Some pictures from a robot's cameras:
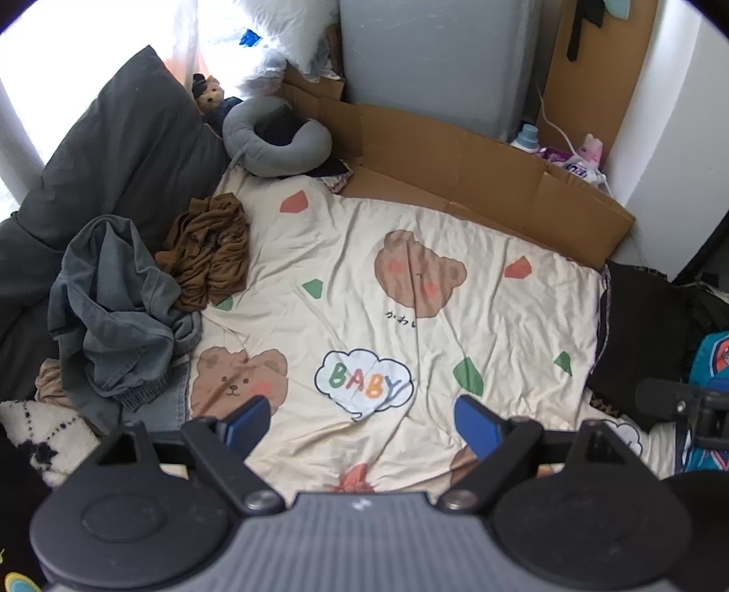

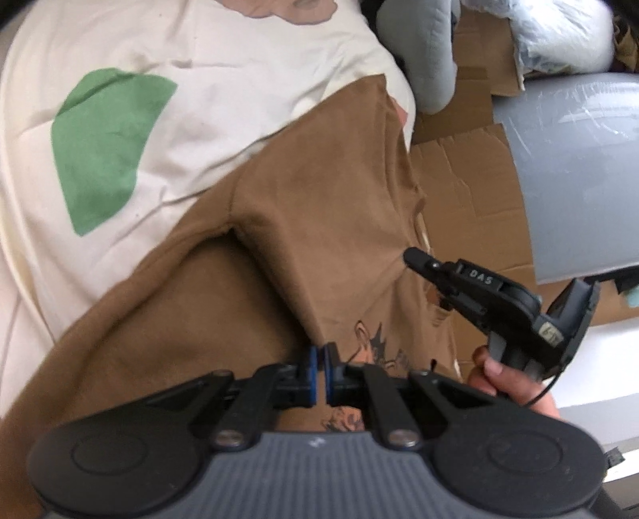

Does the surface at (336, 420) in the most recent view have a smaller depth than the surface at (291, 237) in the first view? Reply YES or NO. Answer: YES
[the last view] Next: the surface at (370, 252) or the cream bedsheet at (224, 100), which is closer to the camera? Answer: The cream bedsheet at (224, 100)
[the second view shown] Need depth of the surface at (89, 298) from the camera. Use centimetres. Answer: 7.8cm
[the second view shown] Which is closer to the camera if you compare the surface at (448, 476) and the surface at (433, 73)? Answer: The surface at (448, 476)
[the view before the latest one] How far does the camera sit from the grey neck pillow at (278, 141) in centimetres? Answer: 80.2cm
